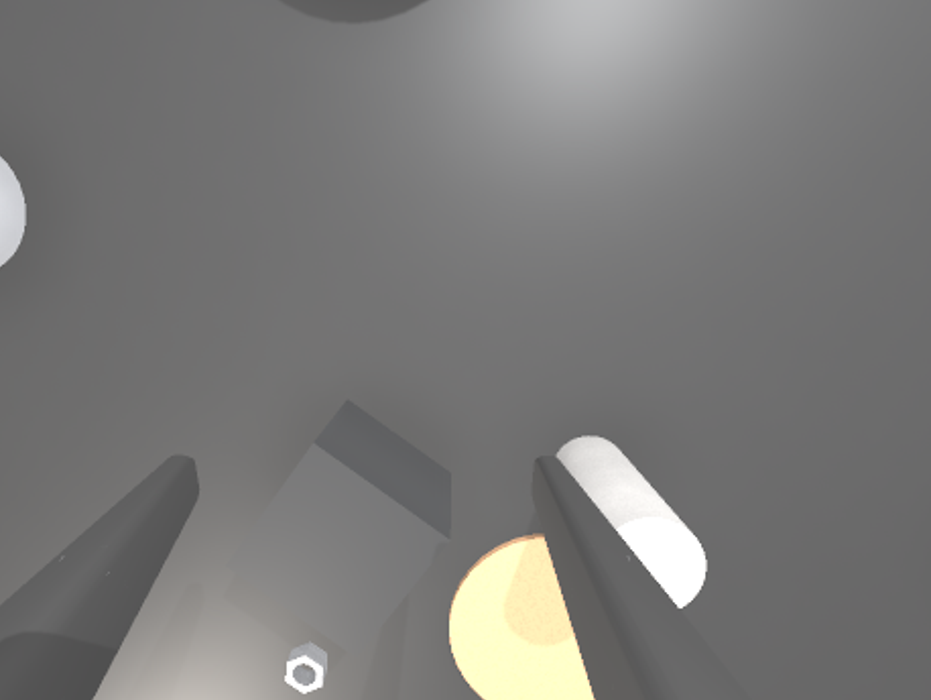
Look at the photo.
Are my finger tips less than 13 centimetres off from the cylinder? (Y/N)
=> Y.
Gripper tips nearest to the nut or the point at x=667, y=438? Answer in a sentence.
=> Closest is the point at x=667, y=438.
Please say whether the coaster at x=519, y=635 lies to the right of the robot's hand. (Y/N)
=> Y.
